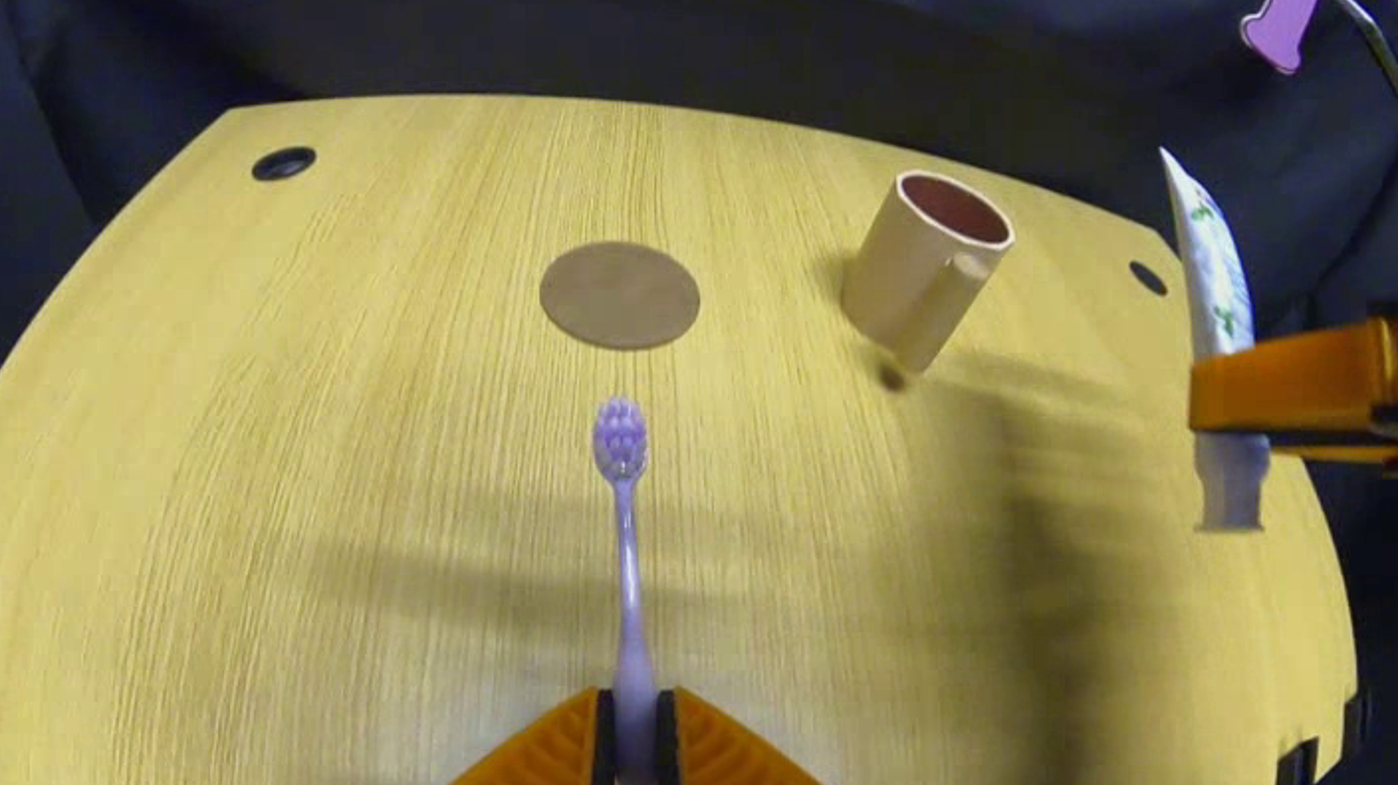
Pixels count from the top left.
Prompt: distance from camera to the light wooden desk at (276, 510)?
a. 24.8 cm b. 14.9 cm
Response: a. 24.8 cm

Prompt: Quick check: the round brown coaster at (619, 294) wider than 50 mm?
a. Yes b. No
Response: a. Yes

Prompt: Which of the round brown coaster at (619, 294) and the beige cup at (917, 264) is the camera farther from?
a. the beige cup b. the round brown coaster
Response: b. the round brown coaster

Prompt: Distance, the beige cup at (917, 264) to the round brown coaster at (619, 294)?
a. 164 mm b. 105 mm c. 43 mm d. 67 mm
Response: a. 164 mm

